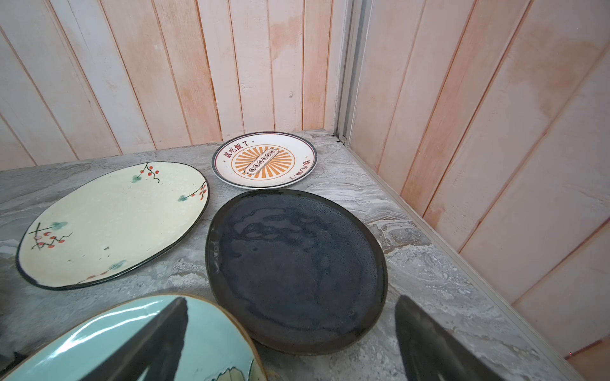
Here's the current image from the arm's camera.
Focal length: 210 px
Moving the celadon plate @ (x=212, y=343) away from the photo's centre by pulling: which side is the puller on, left or right?

left

To retreat from the celadon plate @ (x=212, y=343), should a gripper at the image's centre head right or left in the picture?

right

